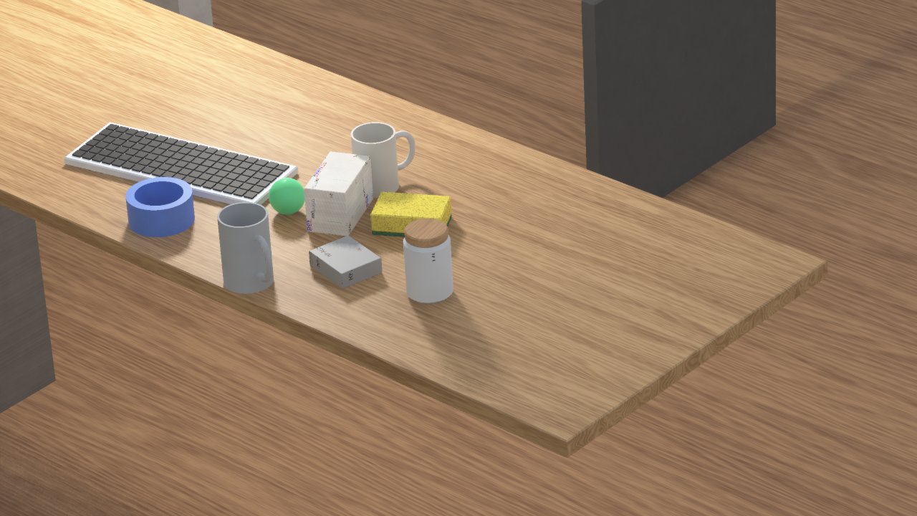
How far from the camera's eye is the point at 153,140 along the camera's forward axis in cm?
547.6

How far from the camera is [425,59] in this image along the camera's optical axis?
25.428 feet

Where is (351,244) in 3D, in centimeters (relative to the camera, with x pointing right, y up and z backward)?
(-16.1, 2.0, -513.8)

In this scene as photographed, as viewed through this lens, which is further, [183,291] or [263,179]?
[183,291]

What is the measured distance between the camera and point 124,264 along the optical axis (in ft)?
23.07

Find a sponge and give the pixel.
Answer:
(407, 211)

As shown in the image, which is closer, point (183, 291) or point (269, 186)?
point (269, 186)

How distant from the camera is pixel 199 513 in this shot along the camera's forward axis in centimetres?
624.9

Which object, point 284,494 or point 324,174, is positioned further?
point 284,494

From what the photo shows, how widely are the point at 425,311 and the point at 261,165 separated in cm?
50.5

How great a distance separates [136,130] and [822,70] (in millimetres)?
2508

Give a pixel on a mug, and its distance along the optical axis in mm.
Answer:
[245, 247], 5041 mm

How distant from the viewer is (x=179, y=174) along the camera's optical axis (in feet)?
17.61

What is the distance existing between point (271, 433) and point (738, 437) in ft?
2.89

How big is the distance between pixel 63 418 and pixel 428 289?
1.71 metres

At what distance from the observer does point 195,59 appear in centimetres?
574.3

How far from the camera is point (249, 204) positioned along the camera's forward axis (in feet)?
16.68

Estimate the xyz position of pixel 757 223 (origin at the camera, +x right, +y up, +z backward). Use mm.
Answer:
(618, 72, -7053)

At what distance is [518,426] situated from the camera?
476.3 cm
